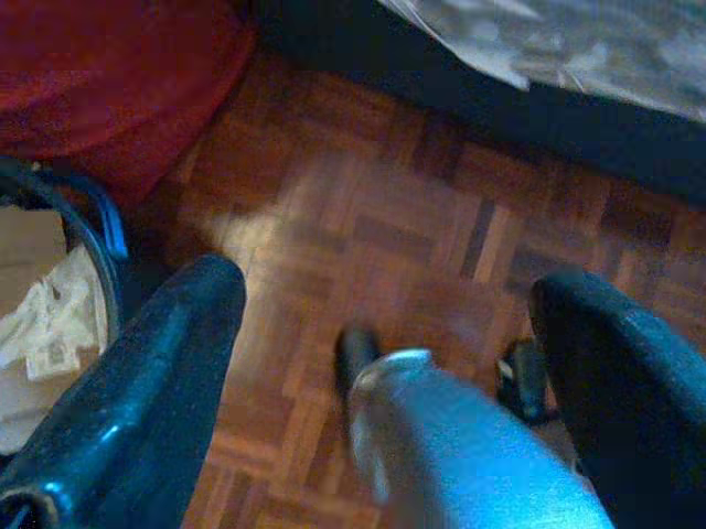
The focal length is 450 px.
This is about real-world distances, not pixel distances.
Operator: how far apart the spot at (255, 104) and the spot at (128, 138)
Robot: 20.7 cm
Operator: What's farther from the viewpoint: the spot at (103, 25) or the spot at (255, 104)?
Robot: The spot at (255, 104)
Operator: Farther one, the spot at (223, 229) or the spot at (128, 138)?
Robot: The spot at (223, 229)
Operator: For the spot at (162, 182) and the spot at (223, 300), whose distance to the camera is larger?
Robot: The spot at (162, 182)
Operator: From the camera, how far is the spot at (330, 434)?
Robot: 67.3 cm
